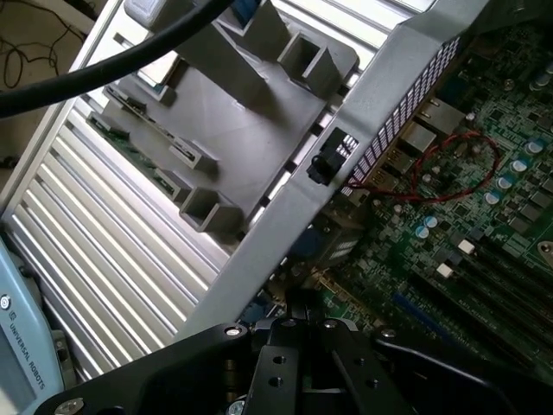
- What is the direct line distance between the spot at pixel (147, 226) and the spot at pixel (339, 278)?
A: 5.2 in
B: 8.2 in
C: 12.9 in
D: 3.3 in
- B
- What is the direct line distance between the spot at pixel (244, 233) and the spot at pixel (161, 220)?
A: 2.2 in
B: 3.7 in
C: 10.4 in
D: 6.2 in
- B
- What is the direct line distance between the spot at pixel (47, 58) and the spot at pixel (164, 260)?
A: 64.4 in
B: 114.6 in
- A
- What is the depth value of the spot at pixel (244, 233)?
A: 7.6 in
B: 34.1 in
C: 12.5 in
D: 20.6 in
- C
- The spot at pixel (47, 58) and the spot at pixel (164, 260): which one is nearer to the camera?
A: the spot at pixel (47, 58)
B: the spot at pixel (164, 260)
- B
